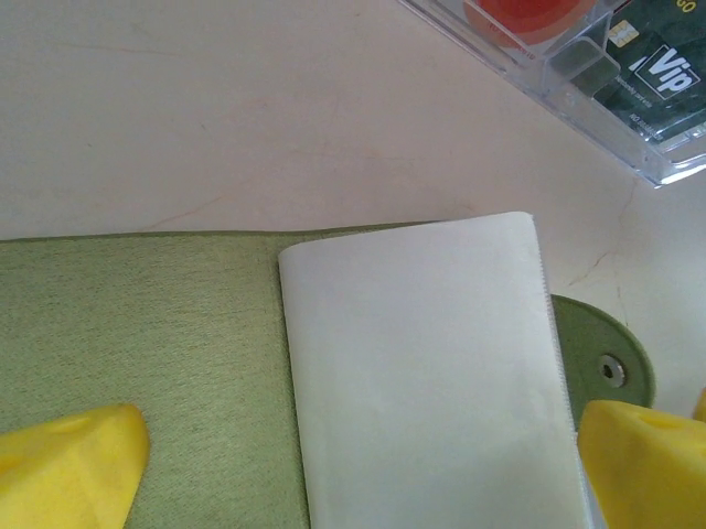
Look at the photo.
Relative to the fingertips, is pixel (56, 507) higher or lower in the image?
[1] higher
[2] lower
2
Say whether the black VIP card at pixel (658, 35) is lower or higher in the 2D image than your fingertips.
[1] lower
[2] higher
2
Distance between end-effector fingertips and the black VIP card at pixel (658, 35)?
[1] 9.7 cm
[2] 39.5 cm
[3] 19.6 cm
3
